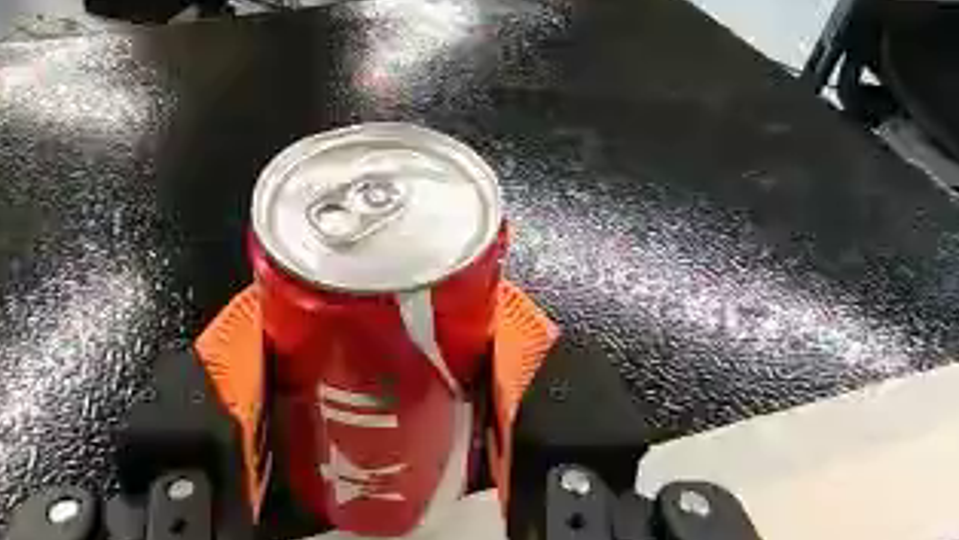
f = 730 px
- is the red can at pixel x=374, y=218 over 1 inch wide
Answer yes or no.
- yes
